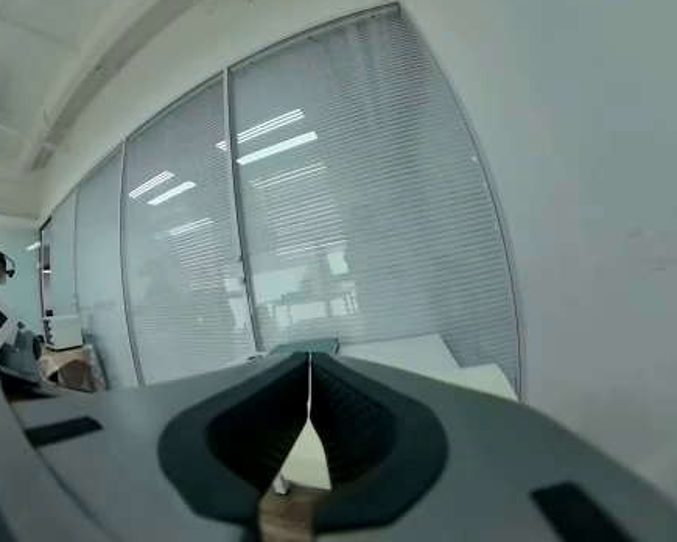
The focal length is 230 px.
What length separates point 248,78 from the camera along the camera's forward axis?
3.430ft

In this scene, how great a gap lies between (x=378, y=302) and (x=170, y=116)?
6.172 feet

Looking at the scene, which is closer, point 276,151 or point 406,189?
point 406,189

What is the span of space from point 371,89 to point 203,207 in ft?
3.483

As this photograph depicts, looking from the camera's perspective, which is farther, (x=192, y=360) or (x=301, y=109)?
(x=192, y=360)

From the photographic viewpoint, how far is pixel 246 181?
3.452 feet

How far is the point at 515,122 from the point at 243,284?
4.375 feet

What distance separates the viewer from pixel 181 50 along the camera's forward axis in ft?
3.981

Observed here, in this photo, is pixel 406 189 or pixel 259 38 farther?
pixel 259 38

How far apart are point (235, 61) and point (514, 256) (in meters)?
1.804

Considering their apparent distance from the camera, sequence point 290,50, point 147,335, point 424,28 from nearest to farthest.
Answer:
point 424,28, point 290,50, point 147,335

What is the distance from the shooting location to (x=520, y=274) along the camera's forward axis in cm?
76.8

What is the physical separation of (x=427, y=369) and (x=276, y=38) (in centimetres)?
174.9

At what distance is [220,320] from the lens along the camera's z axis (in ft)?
3.652

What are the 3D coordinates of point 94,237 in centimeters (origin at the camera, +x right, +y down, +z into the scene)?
(-232.7, -22.8, 155.5)

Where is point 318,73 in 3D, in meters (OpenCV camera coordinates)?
(-0.076, -0.988, 0.941)

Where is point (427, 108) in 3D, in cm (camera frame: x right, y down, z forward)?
(39.6, -66.6, 83.4)

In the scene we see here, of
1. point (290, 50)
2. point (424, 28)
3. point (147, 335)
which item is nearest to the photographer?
point (424, 28)

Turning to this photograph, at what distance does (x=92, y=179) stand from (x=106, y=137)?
1.608ft

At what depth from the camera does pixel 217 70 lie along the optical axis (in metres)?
1.077

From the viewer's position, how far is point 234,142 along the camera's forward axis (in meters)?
1.063

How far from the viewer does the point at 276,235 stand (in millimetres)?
1017

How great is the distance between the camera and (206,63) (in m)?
1.128
